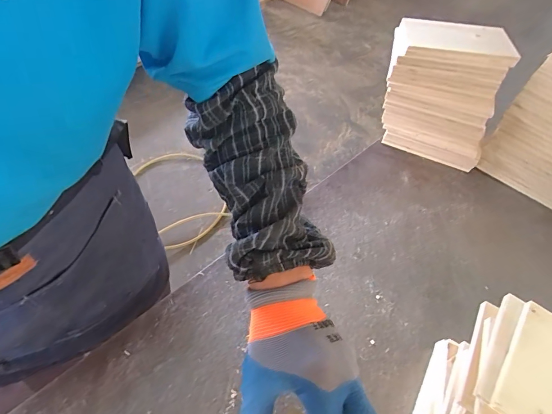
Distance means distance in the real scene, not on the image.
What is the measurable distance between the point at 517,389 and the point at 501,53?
1.867 ft

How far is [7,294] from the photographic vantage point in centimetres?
37.2

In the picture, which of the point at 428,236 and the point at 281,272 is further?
the point at 428,236

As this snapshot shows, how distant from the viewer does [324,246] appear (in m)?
0.347

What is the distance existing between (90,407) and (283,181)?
0.347m

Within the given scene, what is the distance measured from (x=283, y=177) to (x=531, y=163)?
56.3 cm

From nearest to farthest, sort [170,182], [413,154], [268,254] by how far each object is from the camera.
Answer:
[268,254] → [413,154] → [170,182]

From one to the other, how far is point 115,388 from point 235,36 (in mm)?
416

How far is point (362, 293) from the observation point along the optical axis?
52.1 centimetres

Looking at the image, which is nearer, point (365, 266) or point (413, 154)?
point (365, 266)

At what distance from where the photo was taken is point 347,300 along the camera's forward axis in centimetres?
51.2

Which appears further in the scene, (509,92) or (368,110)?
(368,110)

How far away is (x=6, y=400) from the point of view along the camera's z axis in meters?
0.630

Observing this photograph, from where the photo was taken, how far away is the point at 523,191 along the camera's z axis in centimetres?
70.1

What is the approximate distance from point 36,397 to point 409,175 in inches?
27.13

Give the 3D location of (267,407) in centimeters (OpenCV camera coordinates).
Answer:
(-0.7, 16.7, 29.1)

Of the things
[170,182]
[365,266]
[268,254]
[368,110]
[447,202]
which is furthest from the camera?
[368,110]

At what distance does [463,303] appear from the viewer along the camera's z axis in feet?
1.717

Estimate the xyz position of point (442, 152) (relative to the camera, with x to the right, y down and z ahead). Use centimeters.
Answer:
(33.5, -10.9, 70.7)

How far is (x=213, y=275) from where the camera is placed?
1.755 ft

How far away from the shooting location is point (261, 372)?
0.297 meters

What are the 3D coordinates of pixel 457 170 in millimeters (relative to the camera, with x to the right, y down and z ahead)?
(375, -76, 726)

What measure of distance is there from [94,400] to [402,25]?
74.7cm
